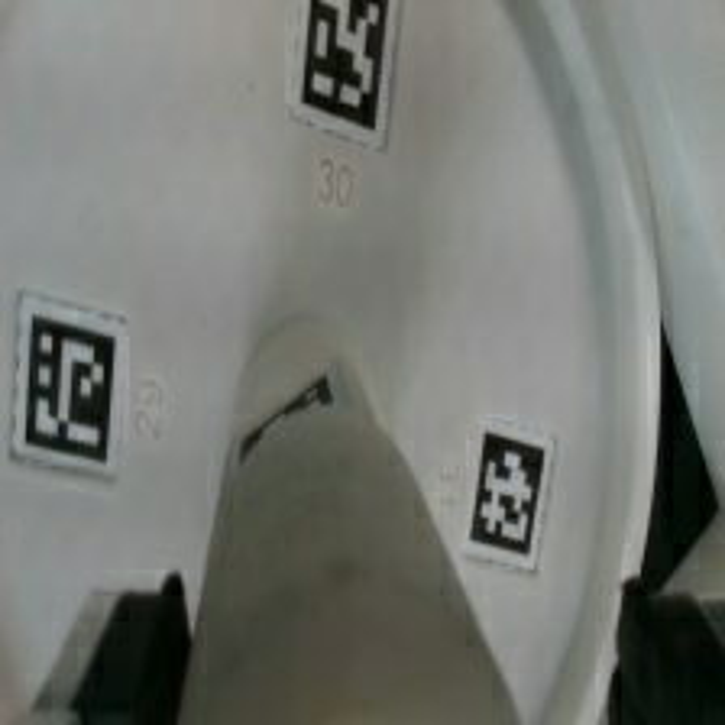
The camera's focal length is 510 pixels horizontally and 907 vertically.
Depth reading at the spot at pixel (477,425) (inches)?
6.1 inches
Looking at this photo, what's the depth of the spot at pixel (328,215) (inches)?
5.5 inches
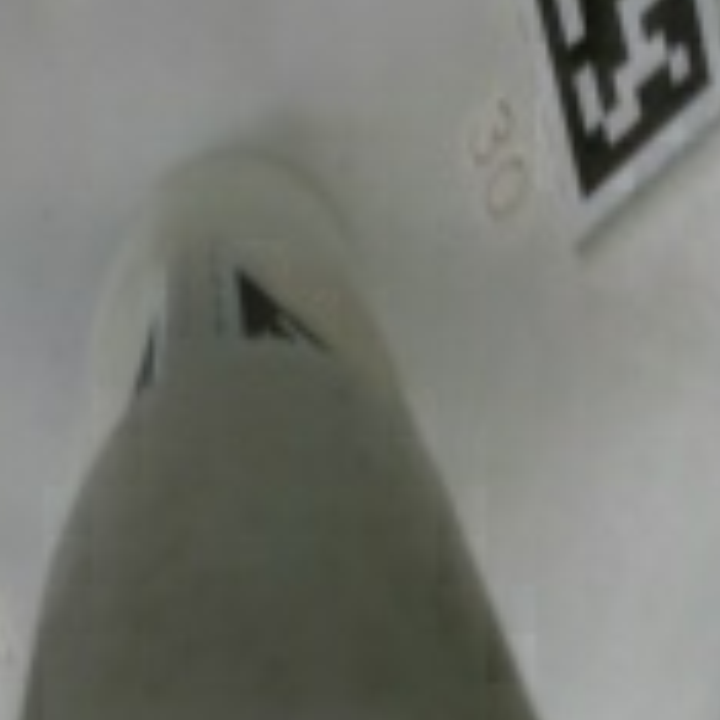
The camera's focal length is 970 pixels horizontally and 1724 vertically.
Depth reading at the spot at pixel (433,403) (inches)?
5.8 inches
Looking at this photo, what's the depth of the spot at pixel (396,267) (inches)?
5.6 inches
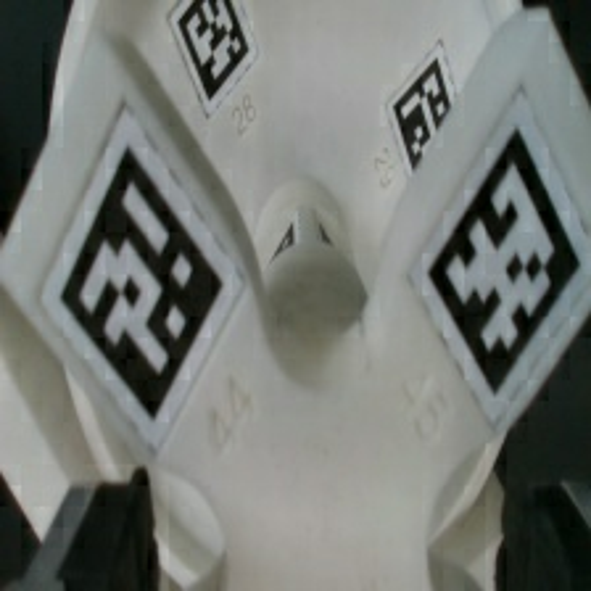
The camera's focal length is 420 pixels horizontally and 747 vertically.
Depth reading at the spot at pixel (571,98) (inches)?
2.7 inches
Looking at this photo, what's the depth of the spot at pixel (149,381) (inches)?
2.9 inches
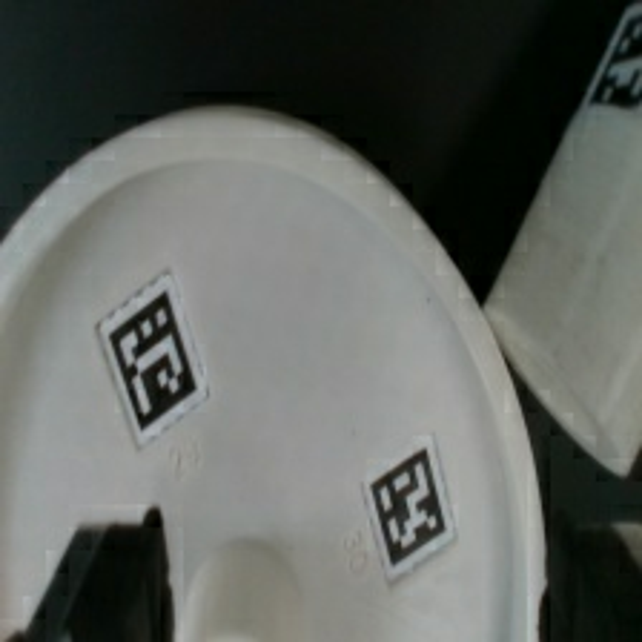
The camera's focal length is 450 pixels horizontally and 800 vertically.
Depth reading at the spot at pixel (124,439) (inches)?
5.7 inches
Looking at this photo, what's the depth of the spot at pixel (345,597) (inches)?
6.2 inches
